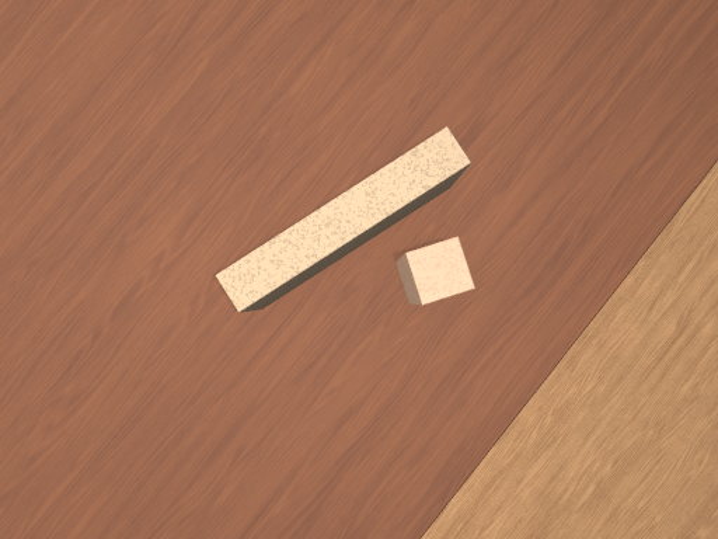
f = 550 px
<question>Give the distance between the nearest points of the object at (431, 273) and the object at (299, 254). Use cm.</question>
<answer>3.5</answer>
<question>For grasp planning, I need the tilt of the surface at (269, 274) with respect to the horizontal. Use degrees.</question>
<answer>0</answer>
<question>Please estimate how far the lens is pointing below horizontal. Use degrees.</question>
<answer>87</answer>
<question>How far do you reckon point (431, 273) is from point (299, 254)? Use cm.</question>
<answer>11.5</answer>
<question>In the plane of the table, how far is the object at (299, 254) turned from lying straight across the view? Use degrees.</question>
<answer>33</answer>
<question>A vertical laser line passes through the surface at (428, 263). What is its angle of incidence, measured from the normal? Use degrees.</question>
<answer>0</answer>
